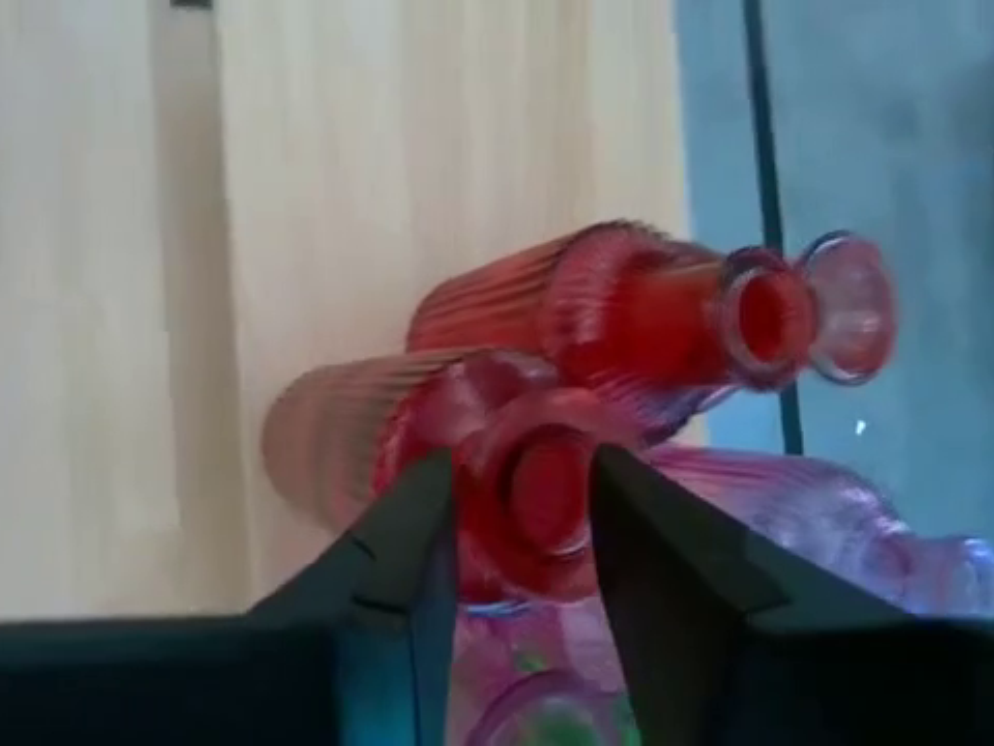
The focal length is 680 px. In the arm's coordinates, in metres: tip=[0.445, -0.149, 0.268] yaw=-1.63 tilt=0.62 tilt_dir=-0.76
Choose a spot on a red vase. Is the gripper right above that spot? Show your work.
Red vase: pixel (365, 415)
Going straight down, the gripper lands at: (498, 486)
Error right in the image ≈ -0.012 m
Error up in the image ≈ 0.013 m
Image right, in the arm's axes = (cos(yaw), sin(yaw)) = (cos(-1.63), sin(-1.63)) = (-0.059, -0.998)
Image up, in the arm's axes = (-sin(yaw), cos(yaw)) = (0.998, -0.059)
Move = error right · image right + error up · image up = -0.012 · (-0.059, -0.998) + 0.013 · (0.998, -0.059) = (0.014, 0.011) m
Target = tip + move = (0.445, -0.149) + (0.014, 0.011) = (0.459, -0.138) m
Distance to move = √(0.014² + 0.011²) = 0.018 m
Lined up (within 0.02 m)? 0.018 < 0.02, so yes
